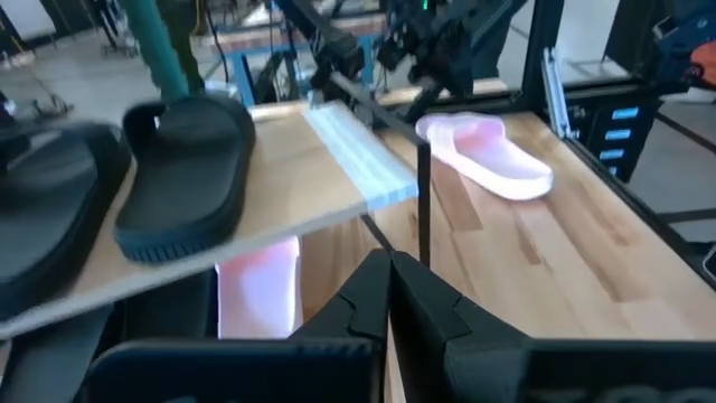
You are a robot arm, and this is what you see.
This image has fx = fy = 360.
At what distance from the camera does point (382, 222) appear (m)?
~0.485 m
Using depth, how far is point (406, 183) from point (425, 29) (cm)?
~31.4 cm
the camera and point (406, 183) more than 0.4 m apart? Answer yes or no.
no
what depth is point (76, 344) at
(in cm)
~33.1 cm
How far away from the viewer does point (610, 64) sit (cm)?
~314.6 cm
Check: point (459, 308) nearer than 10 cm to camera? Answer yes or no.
yes
